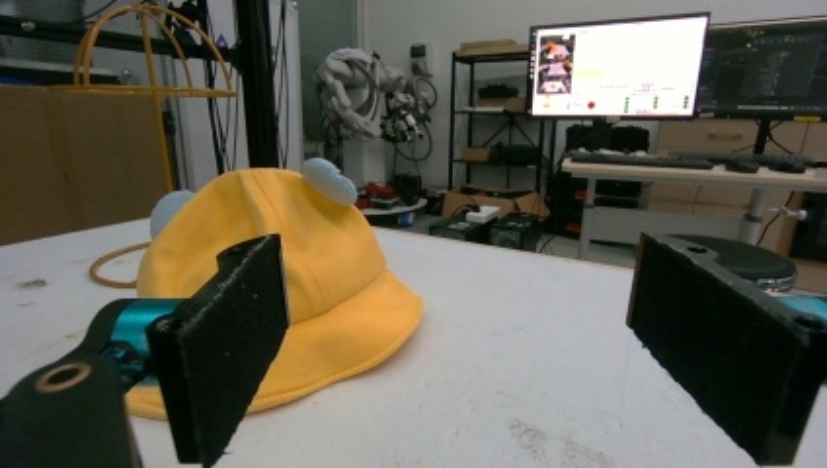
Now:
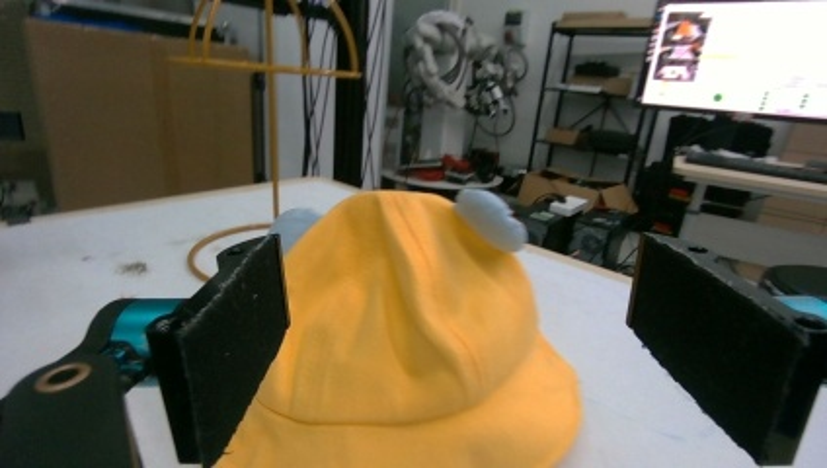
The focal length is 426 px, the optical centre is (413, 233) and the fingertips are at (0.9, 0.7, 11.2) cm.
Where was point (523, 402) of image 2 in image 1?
[366, 313]
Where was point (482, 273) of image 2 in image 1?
[330, 225]
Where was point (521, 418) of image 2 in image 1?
[363, 323]
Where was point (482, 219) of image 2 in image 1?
[318, 178]
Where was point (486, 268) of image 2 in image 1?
[333, 220]
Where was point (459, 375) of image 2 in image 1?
[304, 289]
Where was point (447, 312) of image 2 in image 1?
[295, 249]
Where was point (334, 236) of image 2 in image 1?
[207, 209]
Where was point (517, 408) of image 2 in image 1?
[360, 317]
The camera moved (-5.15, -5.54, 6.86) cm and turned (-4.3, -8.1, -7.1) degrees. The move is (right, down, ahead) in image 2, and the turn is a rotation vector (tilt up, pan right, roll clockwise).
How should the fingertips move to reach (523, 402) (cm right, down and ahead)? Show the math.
In image 1: (366, 313)
Lens distortion: small
With the camera's turn undone = (366, 313) rotated by (4.3, 8.1, 7.1) degrees = (419, 277)
Disparity in y = 277 - 402 = -125 px
Pixels from centre = 277 - 233 = 44 px
Depth = (focal length · move down - pixels from centre · move ahead) / disparity = (426 · (-5.54) - 44 · 6.86) / (-125) = (-2360.04 - 301.84) / (-125) = -2661.88 / (-125) = 21.3 cm
Right of the camera = (x - centre x) · depth / focal length = (523 - 413) · 21.3 / 426 = 5.5 cm
Down from the camera = (y - centre y) · depth / focal length = (402 - 233) · 21.3 / 426 = 8.5 cm
Offset = (right, down, depth) - fingertips = (5.5, 8.5, 21.3) - (0.9, 0.7, 11.2) = (4.6, 7.8, 10.1) cm
Would closing now pinch that exact spot? no
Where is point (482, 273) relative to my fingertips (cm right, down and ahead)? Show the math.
In image 1: (330, 225)
Lens distortion: small
With the camera's turn undone = (330, 225) rotated by (4.3, 8.1, 7.1) degrees = (394, 187)
Disparity in x = 394 - 482 = -88 px
Pixels from centre = 394 - 413 = -19 px
Depth = (focal length · move right - pixels from centre · move ahead) / disparity = (426 · (-5.15) - (-19) · 6.86) / (-88) = (-2193.9 - (-130.34)) / (-88) = -2063.56 / (-88) = 23.4 cm
Right of the camera = (x - centre x) · depth / focal length = (482 - 413) · 23.4 / 426 = 3.8 cm
Down from the camera = (y - centre y) · depth / focal length = (273 - 233) · 23.4 / 426 = 2.2 cm
Offset = (right, down, depth) - fingertips = (3.8, 2.2, 23.4) - (0.9, 0.7, 11.2) = (2.9, 1.5, 12.2) cm
Would closing now pinch that exact spot? no
